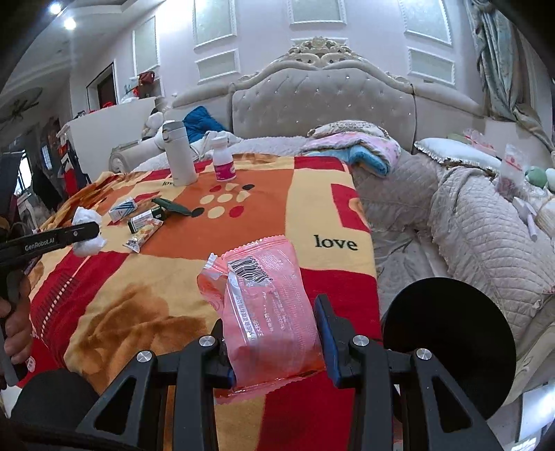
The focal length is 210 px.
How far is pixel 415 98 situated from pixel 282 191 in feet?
5.397

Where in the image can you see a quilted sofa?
(482,218)

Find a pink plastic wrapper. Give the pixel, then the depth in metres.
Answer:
(267, 305), 0.091 metres

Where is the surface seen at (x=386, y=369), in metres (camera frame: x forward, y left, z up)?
(0.059, -0.037, -0.043)

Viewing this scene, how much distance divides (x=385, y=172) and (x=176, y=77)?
2.279m

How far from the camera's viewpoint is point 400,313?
0.708ft

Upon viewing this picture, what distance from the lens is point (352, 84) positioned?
3.755ft

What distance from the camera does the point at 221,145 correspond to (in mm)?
441

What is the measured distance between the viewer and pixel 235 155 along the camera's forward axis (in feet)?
2.153

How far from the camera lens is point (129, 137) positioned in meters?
1.516

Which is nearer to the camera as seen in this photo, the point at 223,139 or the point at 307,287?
the point at 307,287

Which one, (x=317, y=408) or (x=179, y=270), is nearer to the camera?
(x=317, y=408)

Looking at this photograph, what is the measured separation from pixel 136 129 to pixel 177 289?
7.354 feet

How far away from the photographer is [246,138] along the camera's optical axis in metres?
1.609

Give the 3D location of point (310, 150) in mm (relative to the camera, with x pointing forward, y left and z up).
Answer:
(1015, -161, 496)

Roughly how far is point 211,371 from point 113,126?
2.258 metres

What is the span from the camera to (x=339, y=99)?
1.220 m

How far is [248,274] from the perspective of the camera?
102mm

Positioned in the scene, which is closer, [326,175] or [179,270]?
[179,270]

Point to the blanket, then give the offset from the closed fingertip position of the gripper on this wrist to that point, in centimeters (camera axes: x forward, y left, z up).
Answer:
(312,208), offset (20.6, -5.2, 9.8)
